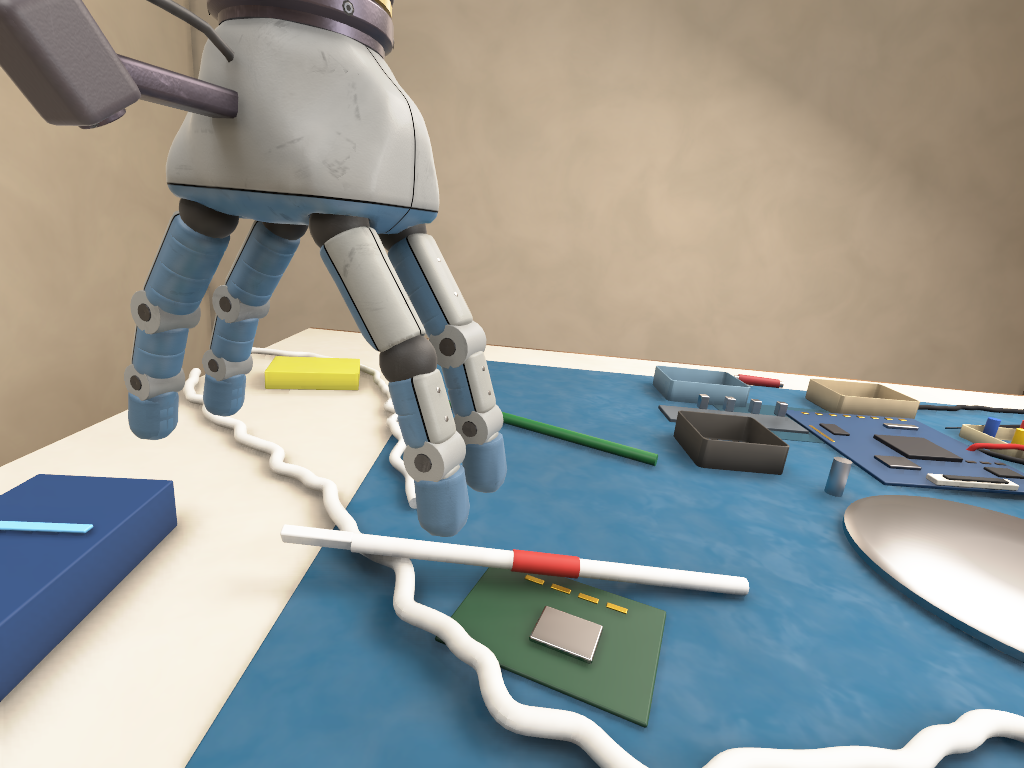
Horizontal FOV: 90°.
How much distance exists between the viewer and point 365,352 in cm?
123.5

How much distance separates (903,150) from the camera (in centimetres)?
267.4

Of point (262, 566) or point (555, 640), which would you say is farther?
point (262, 566)

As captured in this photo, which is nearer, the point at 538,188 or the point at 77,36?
the point at 77,36

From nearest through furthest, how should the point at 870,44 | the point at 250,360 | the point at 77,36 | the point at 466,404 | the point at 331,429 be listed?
the point at 77,36 → the point at 466,404 → the point at 250,360 → the point at 331,429 → the point at 870,44

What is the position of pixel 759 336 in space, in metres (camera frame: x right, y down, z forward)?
(1.432, -0.275, 2.954)

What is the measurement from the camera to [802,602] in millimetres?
474

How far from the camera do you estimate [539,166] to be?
270.7 cm

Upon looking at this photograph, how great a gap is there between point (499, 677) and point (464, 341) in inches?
9.93

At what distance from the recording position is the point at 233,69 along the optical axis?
0.16 m

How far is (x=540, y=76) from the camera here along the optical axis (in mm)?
2589

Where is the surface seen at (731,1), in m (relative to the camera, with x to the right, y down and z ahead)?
(1.072, -1.868, 2.493)

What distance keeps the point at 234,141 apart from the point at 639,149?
9.435 ft

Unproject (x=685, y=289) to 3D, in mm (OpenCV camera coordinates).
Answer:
(980, -534, 2882)

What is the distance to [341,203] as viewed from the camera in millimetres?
157

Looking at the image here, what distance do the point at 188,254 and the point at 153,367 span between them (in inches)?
2.22

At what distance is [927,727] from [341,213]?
1.544 feet

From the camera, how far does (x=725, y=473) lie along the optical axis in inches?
29.11

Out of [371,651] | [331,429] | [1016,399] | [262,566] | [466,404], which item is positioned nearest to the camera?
[466,404]

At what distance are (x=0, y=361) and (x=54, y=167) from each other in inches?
28.84

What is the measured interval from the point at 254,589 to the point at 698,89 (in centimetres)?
297.9

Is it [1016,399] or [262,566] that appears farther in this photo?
[1016,399]

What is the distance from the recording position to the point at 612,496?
2.095 feet
